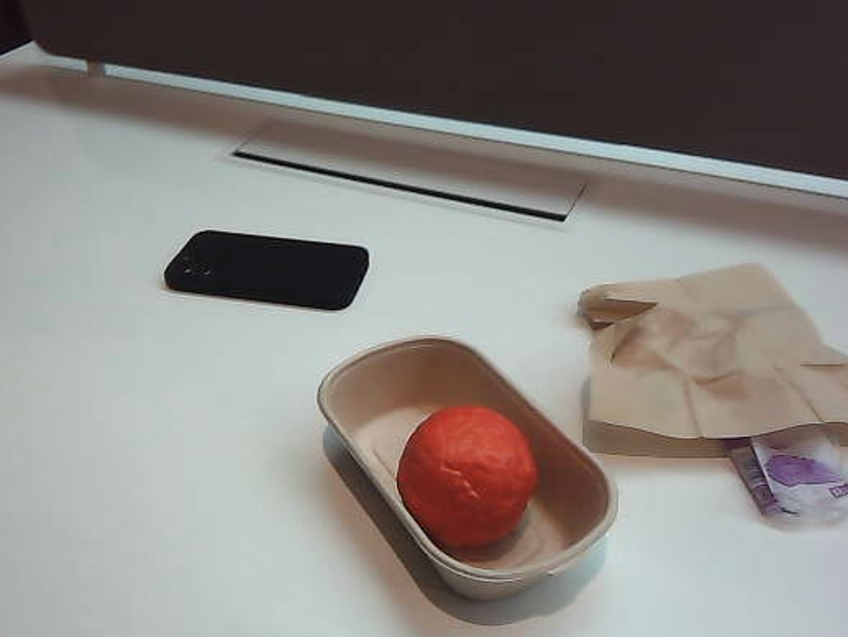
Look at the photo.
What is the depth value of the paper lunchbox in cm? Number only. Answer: 47.7
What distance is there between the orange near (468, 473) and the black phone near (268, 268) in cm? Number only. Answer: 31.6
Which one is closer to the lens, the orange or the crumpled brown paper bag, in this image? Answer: orange
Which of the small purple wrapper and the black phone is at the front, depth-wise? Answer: small purple wrapper
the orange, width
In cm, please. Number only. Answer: 7.4
